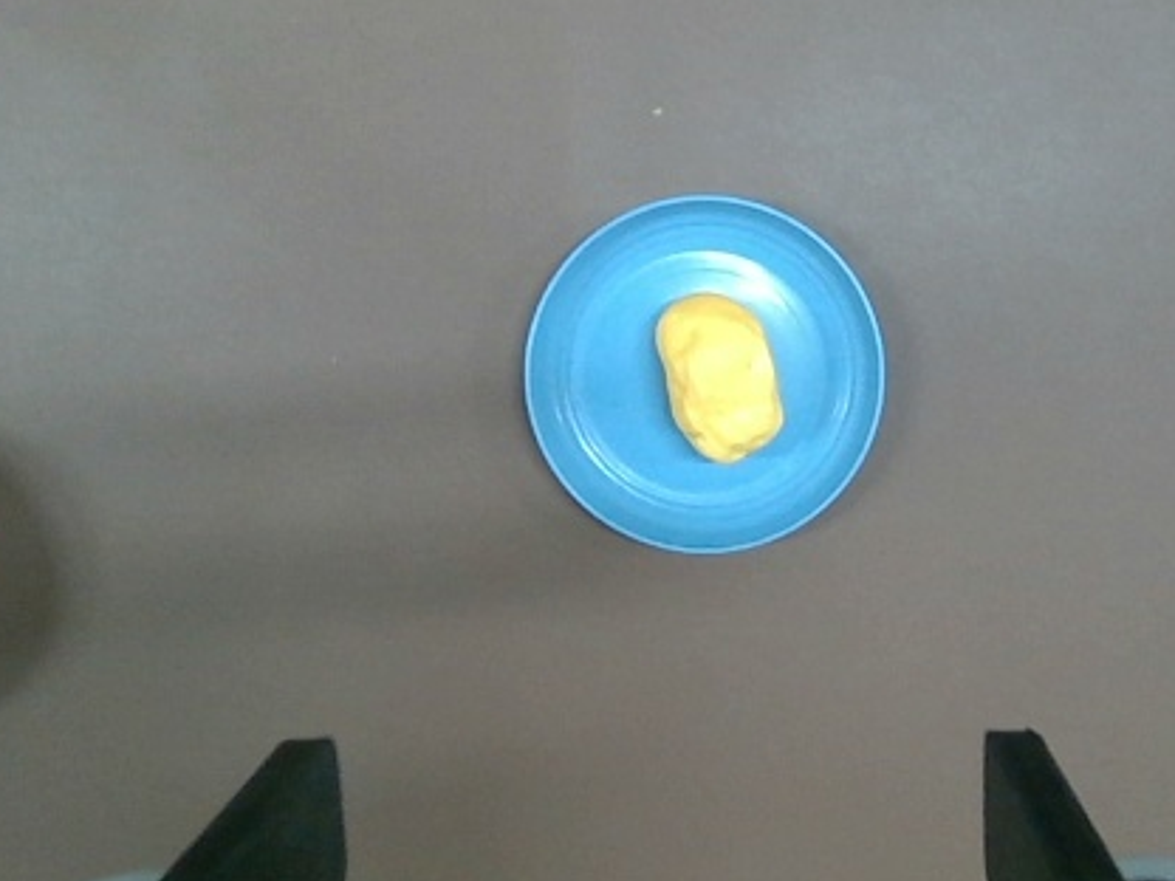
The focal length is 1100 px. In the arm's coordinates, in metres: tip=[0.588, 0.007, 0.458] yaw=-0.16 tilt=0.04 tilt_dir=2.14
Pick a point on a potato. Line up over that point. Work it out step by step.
Potato: pixel (718, 376)
Spot straight below the gripper: (730, 401)
Error right in the image ≈ -0.006 m
Error up in the image ≈ 0.013 m
Image right, in the arm's axes = (cos(yaw), sin(yaw)) = (cos(-0.16), sin(-0.16)) = (0.987, -0.159)
Image up, in the arm's axes = (-sin(yaw), cos(yaw)) = (0.159, 0.987)
Move = error right × image right + error up × image up = -0.006 × (0.987, -0.159) + 0.013 × (0.159, 0.987) = (-0.004, 0.014) m
Target = tip + move = (0.588, 0.007) + (-0.004, 0.014) = (0.584, 0.021) m
Length of the move = √((-0.004)² + 0.014²) = 0.015 m
Lined up already (within 0.02 m)? 0.015 < 0.02, so yes
